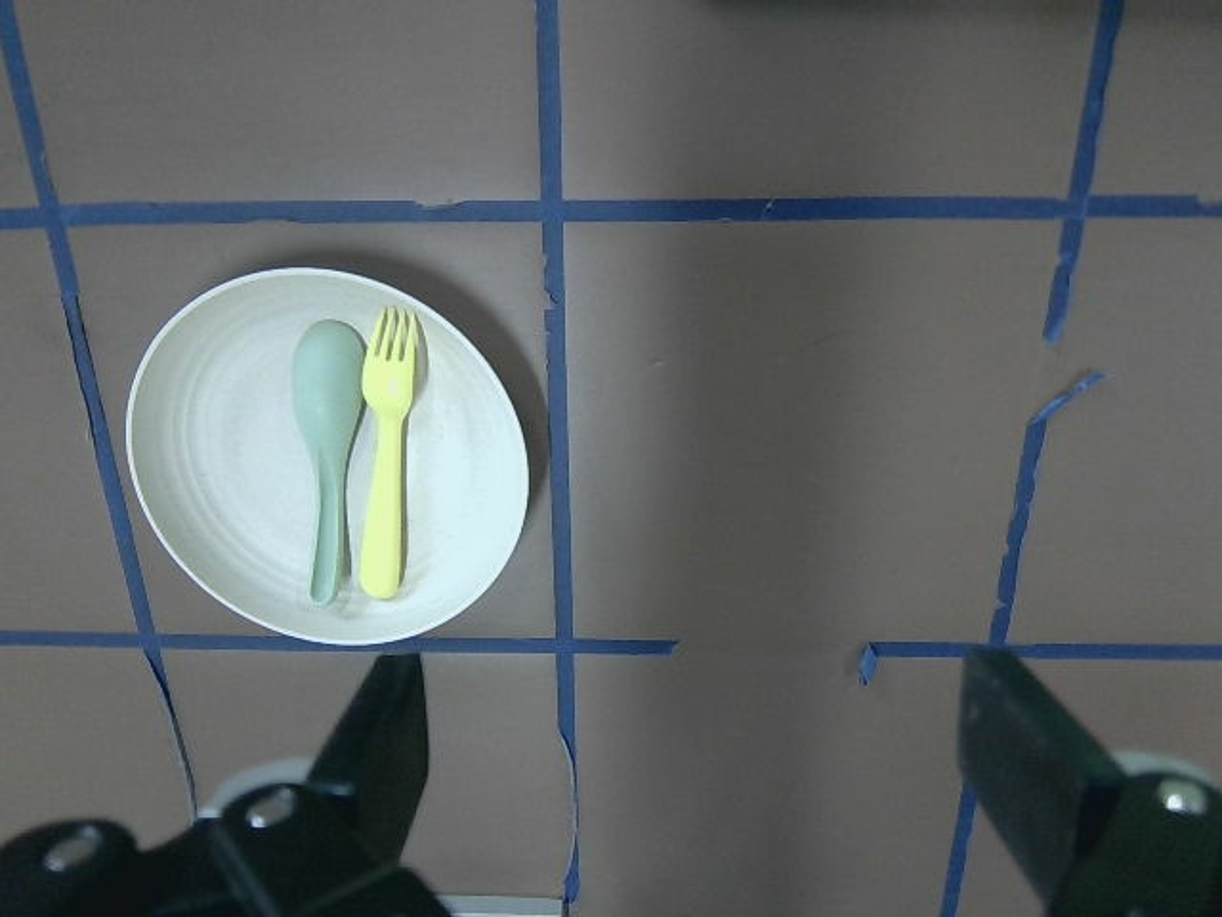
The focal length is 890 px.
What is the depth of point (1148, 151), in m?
0.40
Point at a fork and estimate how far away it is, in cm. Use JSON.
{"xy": [388, 373], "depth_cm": 42.7}
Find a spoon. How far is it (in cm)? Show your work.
Location: (329, 354)
Edge pixels: (319, 604), (329, 320)
Size in the image = sqrt((329 - 319)^2 + (604 - 320)^2) = 284 px
Actual size ≈ 14.9 cm
Depth = focal length * actual size / size in the image = 890 * 14.9 / 284 = 46.7 cm
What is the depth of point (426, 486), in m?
0.47
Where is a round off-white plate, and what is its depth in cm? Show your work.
Location: (222, 476)
Edge pixels: (181, 311), (470, 600)
Size in the image = sqrt((470 - 181)^2 + (600 - 311)^2) = 409 px
Actual size ≈ 19.6 cm
Depth = focal length * actual size / size in the image = 890 * 19.6 / 409 = 42.7 cm
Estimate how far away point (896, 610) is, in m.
0.49
